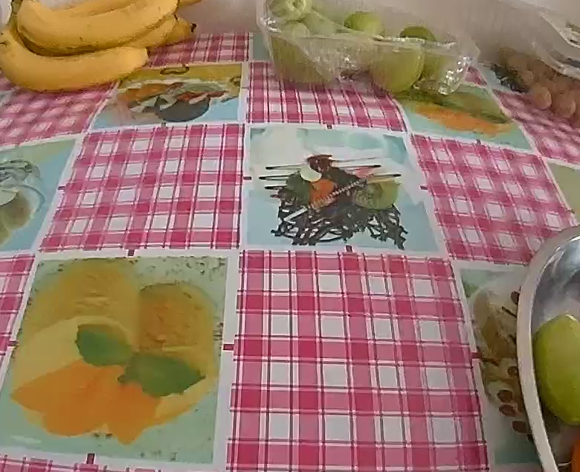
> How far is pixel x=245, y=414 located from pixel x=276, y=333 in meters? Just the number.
0.04
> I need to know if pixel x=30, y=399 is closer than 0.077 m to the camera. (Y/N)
N
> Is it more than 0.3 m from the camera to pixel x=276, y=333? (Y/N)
N
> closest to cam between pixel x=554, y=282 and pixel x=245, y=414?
pixel x=245, y=414
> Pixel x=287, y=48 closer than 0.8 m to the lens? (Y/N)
Y
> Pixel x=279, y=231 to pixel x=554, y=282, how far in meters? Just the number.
0.17
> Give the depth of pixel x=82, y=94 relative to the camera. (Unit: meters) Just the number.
0.38
